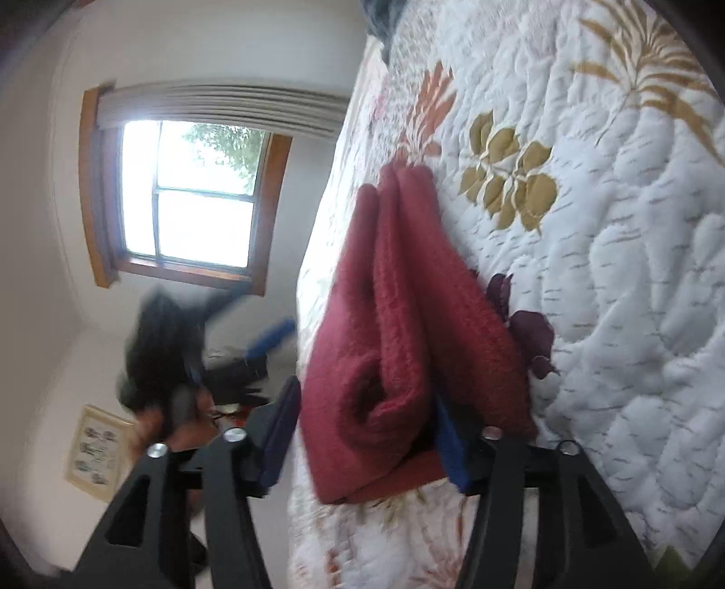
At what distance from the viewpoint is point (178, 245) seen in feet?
6.566

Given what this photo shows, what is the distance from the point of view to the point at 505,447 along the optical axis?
0.207 feet

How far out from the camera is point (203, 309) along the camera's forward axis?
18.8cm

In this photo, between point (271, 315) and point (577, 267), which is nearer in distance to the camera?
point (577, 267)

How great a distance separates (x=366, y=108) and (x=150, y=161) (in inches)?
76.91

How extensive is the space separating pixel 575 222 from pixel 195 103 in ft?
6.652

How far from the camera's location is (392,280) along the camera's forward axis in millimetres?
128

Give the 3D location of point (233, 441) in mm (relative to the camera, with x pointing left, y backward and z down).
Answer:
(39, -69, 39)

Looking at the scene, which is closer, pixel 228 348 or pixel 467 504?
pixel 467 504

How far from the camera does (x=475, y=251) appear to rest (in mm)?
116

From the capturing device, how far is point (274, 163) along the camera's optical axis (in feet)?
5.399

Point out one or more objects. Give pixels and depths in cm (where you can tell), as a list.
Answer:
- bed (611, 271)
- folded red cloth (399, 326): 11.1 cm

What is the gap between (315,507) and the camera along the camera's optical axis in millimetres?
375

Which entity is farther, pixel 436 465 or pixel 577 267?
pixel 436 465

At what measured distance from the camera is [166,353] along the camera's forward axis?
184 mm

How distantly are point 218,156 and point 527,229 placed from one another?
2.161m

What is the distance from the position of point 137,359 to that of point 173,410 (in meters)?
0.053

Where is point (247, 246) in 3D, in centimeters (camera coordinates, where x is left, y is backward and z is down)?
(96.8, -212.6, -52.1)
